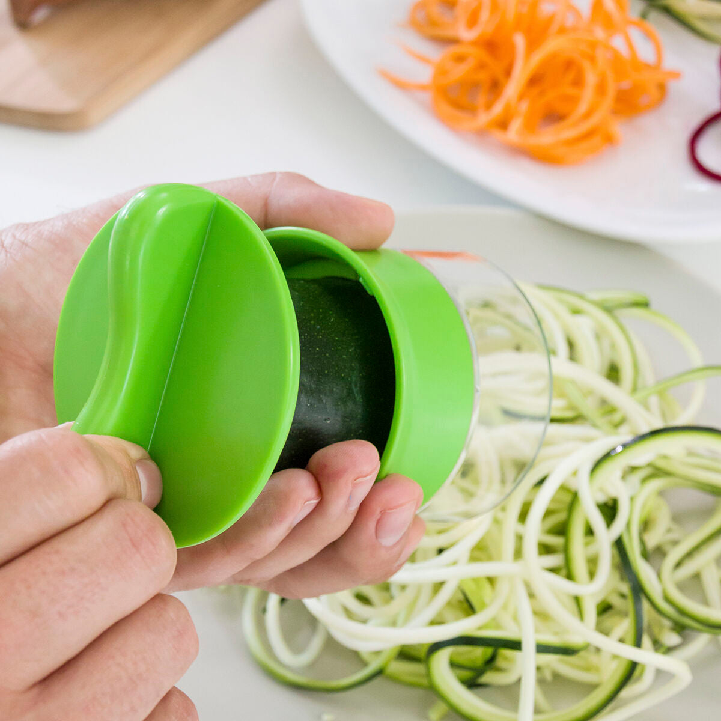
camera-to-zucchini at [339, 368] distance ... 24.8 cm
